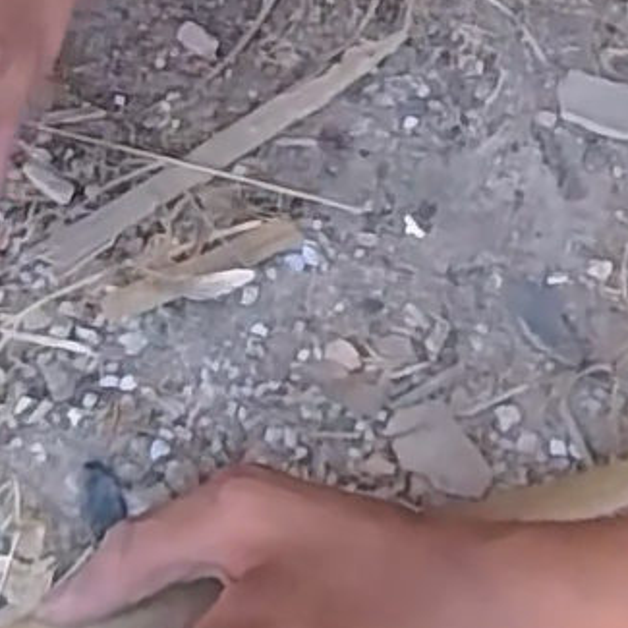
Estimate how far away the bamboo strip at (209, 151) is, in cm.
41.1
